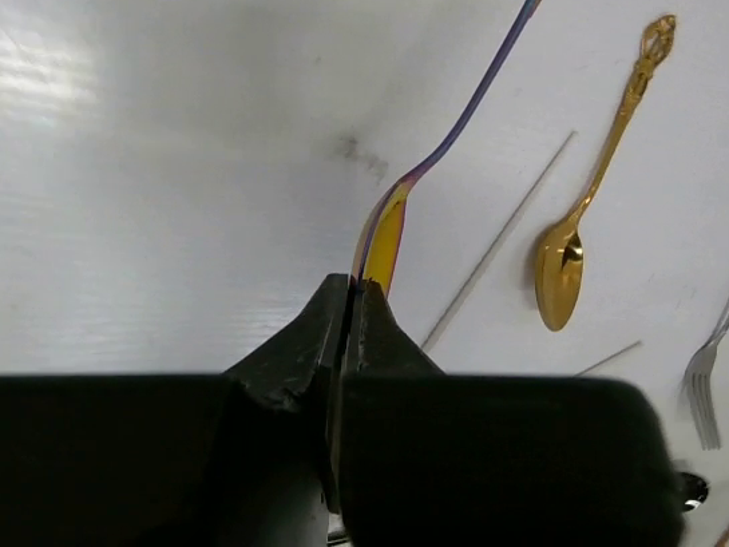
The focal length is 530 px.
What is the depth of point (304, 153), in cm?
20.0
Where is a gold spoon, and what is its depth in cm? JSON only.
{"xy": [557, 262], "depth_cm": 25.7}
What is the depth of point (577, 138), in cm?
25.2
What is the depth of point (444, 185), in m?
0.23
